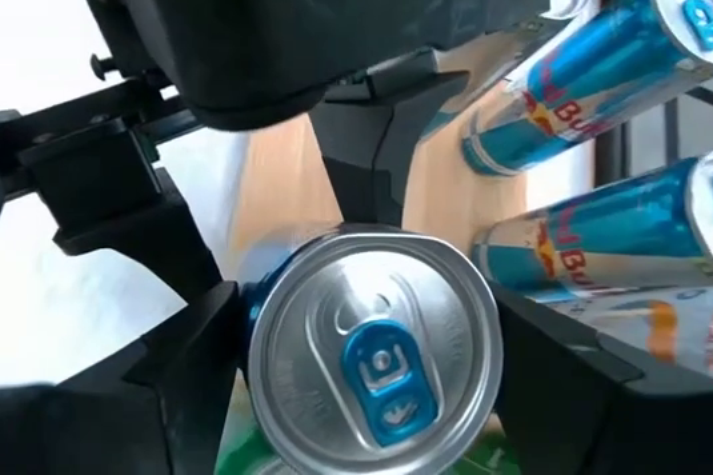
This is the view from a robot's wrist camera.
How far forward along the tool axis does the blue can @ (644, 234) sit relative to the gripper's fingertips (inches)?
approx. 2.5in

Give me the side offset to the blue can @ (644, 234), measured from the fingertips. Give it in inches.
right by 4.7in

